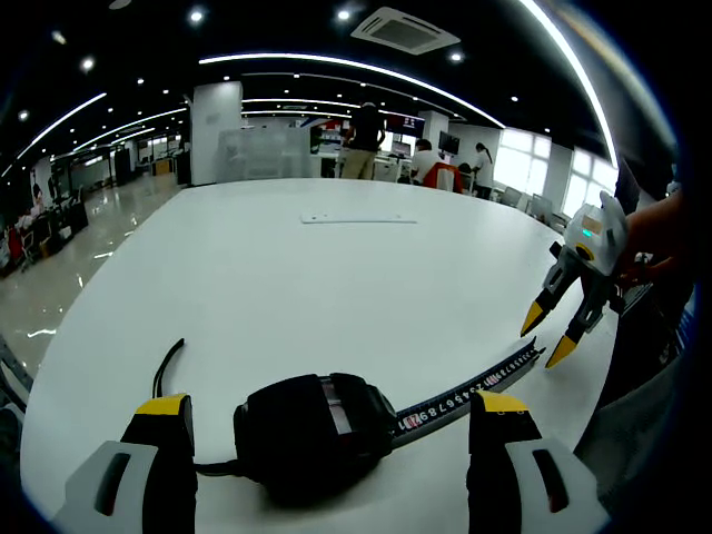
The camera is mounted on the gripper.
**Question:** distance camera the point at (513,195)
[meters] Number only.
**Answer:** 3.617

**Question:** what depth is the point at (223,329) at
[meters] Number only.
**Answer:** 0.222

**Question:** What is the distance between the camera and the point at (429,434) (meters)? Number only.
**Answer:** 0.149

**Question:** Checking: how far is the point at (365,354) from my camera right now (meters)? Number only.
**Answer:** 0.217

